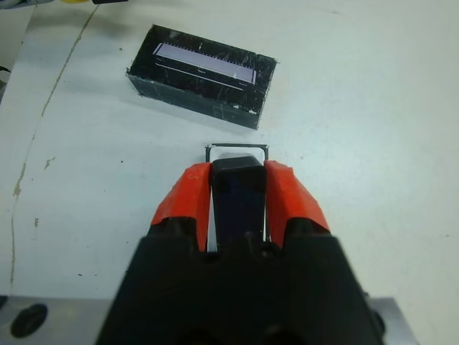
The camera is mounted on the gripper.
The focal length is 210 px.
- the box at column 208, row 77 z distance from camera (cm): 17
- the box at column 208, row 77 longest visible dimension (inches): 4
